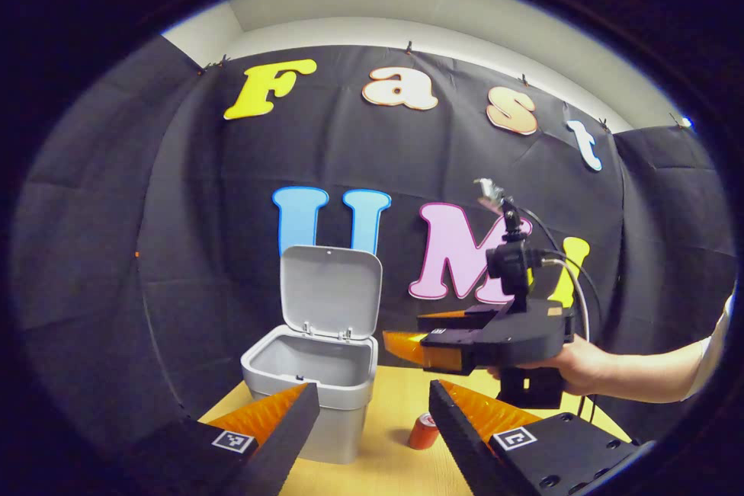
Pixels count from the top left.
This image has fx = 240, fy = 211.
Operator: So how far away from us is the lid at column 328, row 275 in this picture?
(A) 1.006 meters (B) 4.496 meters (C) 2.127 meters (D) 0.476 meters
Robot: D
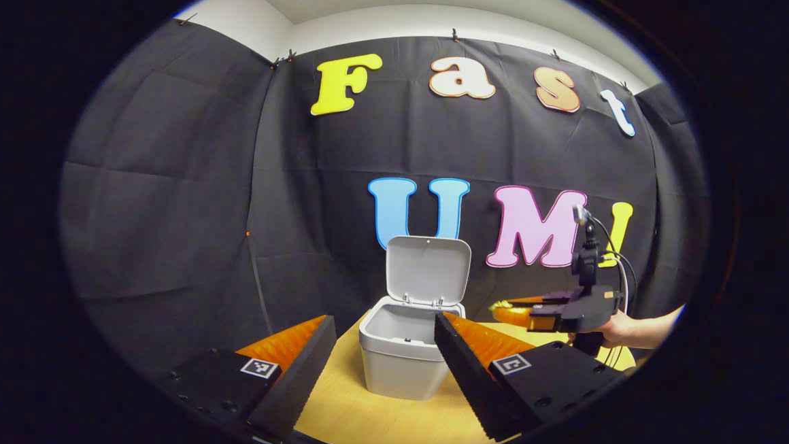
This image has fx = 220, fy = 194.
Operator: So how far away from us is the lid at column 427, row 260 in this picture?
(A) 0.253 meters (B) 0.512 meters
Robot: B
